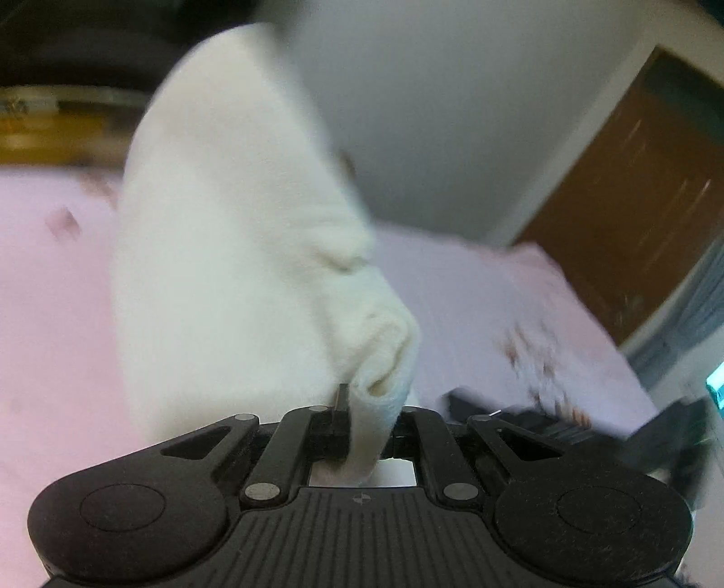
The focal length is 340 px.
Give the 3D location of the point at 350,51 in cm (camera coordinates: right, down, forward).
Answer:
(-3.7, -77.6, 79.3)

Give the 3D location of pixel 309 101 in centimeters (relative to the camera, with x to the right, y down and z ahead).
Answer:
(-16.2, -64.4, 88.5)

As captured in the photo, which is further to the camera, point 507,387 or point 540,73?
point 540,73

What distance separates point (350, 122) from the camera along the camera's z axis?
3.249ft

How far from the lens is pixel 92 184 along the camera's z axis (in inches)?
9.96

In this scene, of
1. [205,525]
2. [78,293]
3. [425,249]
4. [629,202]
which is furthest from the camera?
[629,202]

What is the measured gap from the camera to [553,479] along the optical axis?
60mm

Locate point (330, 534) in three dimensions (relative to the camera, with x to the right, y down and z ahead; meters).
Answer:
(-0.006, 0.041, 0.051)

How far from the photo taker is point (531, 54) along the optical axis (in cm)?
92.5

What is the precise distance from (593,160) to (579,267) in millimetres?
565

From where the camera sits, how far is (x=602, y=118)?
119.1cm

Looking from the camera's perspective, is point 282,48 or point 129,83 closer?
point 129,83

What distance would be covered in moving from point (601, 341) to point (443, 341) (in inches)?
24.15

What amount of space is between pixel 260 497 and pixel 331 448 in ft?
0.108

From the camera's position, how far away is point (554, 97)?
44.14 inches

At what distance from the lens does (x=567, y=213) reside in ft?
4.718

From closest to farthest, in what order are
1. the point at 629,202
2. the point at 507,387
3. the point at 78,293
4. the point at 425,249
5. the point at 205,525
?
1. the point at 205,525
2. the point at 78,293
3. the point at 507,387
4. the point at 425,249
5. the point at 629,202

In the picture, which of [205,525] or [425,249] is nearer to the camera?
[205,525]

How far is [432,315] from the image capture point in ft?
1.380

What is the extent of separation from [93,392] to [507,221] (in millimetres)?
1892

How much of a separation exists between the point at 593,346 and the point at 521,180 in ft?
3.711

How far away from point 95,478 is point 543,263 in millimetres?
970

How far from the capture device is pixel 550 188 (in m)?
1.489
